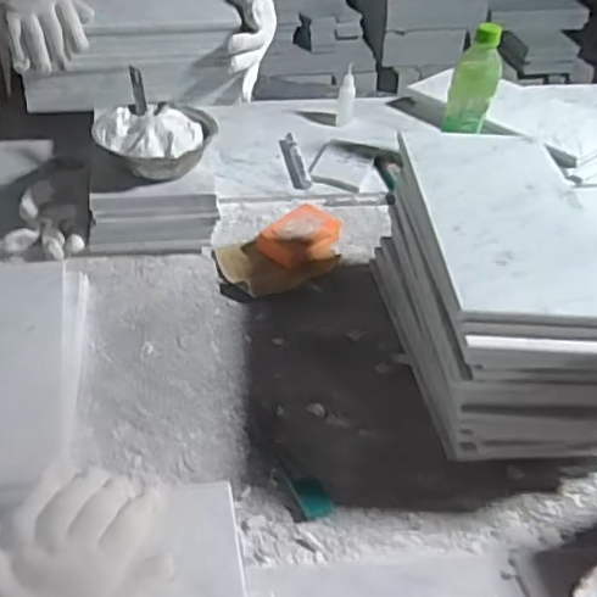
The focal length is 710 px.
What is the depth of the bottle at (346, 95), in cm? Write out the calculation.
Edge pixels: (351, 63), (342, 126)
True size ≈ 10.0 cm
Apparent size = √((351 − 342)² + (126 − 63)²) = 64 px
Depth = focal length × true size / apparent size = 710 × 10.0 / 64 = 110.9 cm
